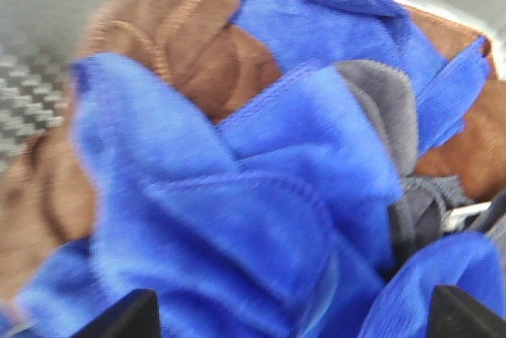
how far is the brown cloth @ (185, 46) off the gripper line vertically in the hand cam up by 6.3 cm
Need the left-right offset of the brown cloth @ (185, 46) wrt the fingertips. left by 5.2 cm
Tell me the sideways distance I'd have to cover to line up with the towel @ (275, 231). left by 0.6 cm
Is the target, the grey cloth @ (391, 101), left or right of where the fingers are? right
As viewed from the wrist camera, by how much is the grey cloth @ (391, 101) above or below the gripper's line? up by 3.6 cm
